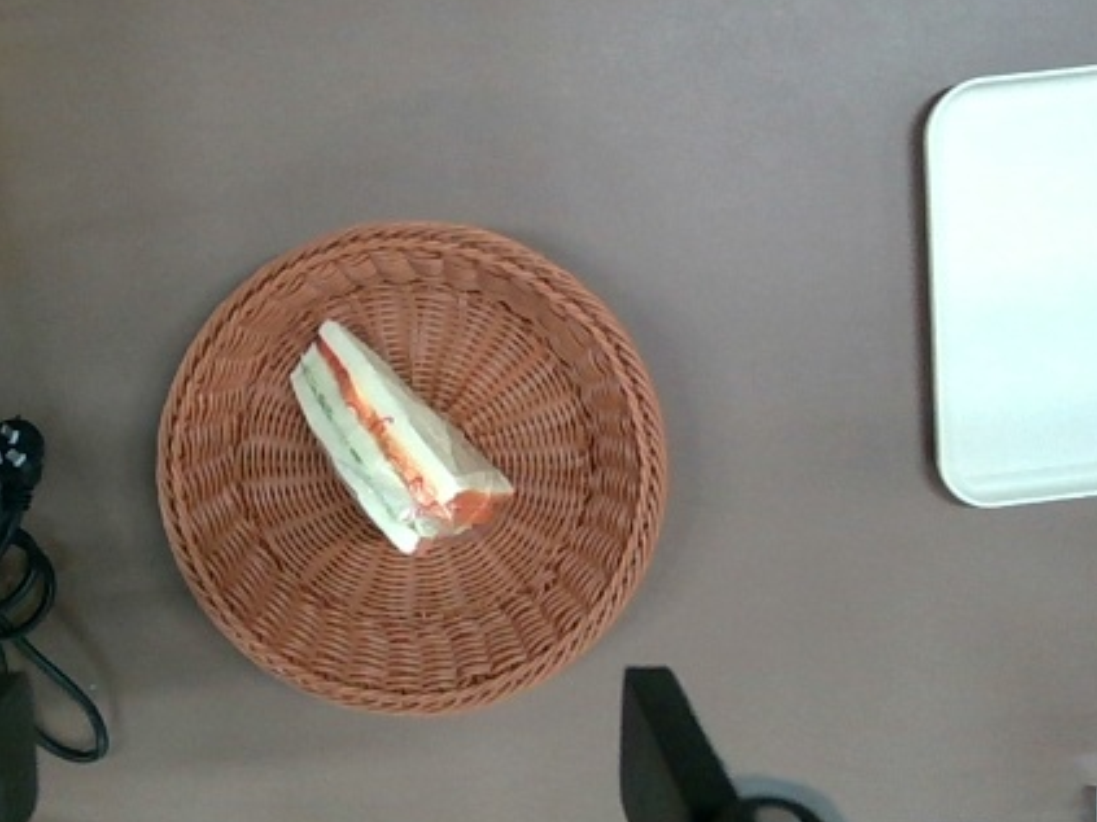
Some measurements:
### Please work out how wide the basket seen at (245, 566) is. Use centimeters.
About 29 cm

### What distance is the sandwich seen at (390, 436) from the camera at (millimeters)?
About 532 mm

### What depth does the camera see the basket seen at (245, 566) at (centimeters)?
About 61 cm

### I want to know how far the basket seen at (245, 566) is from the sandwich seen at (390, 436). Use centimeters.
About 15 cm

